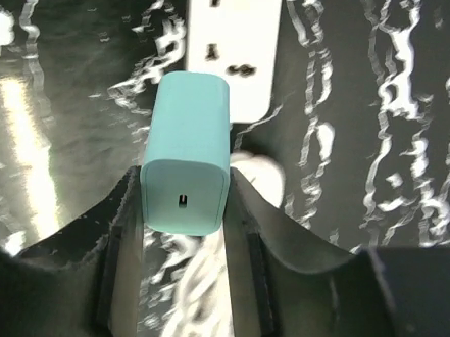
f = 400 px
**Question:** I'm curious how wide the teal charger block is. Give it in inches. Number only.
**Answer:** 1.0

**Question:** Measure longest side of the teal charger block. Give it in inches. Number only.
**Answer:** 2.2

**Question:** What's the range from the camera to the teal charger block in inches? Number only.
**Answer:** 4.8

